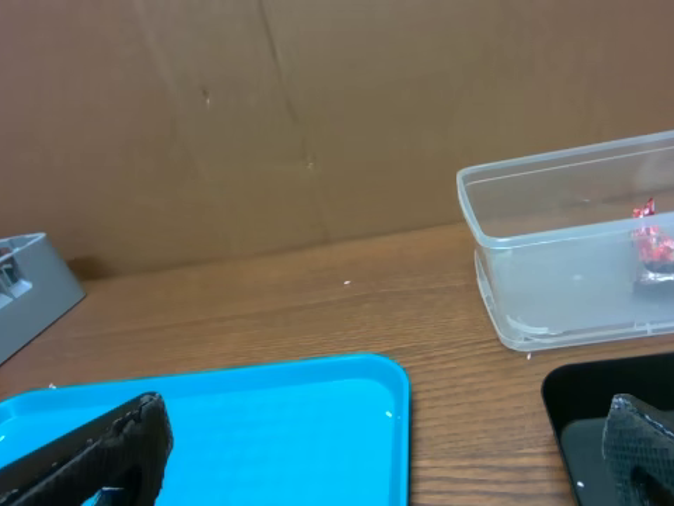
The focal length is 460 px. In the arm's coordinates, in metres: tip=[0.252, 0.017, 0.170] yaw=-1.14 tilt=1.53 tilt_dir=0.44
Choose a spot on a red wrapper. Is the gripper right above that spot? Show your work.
Red wrapper: pixel (671, 264)
Where the gripper would land: below the image
Offset right in the image ≈ 0.190 m
Offset up in the image ≈ 0.230 m
Image right, in the arm's axes = (cos(yaw), sin(yaw)) = (cos(-1.14), sin(-1.14)) = (0.418, -0.909)
Image up, in the arm's axes = (-sin(yaw), cos(yaw)) = (0.909, 0.418)
Move = offset right × image right + offset up × image up = 0.190 × (0.418, -0.909) + 0.230 × (0.909, 0.418) = (0.288, -0.077) m
New position = tip + move = (0.252, 0.017) + (0.288, -0.077) = (0.540, -0.060) m
Length of the move = √(0.288² + (-0.077)²) = 0.298 m
Lined up (within 0.02 m)? 0.298 ≥ 0.02, so no
